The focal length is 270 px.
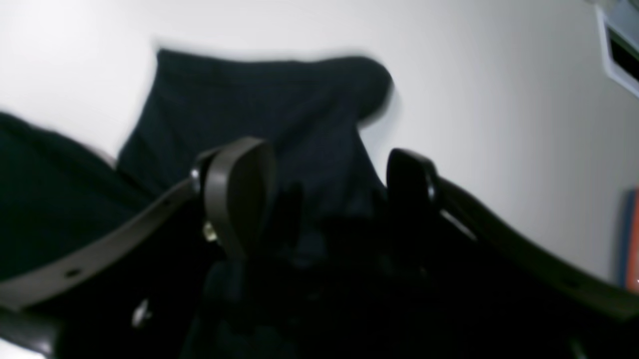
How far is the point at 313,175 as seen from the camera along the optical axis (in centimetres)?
19.7

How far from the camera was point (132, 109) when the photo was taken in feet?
0.62

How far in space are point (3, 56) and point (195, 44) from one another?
0.414ft

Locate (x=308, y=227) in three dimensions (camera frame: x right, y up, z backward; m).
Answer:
(-0.008, -0.034, -0.192)

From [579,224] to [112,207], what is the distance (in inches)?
14.11

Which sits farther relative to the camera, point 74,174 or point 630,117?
point 630,117

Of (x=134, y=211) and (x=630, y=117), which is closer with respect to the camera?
(x=134, y=211)

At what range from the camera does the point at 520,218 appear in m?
0.22

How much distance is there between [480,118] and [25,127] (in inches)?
13.10

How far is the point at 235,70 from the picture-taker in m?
0.20

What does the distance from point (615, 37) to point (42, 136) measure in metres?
0.49

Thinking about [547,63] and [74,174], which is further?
[547,63]

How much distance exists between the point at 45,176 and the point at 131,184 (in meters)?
0.05

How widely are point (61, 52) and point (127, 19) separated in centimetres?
5.0

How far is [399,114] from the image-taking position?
0.22 m

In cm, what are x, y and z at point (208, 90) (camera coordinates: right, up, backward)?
(-8.0, 6.4, -19.6)

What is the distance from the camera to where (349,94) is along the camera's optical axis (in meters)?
0.21

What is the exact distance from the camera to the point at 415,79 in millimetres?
227

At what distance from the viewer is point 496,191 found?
22.2 cm

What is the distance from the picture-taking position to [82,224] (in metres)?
0.17

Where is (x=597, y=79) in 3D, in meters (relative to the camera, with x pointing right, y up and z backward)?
(0.262, 0.095, -0.254)
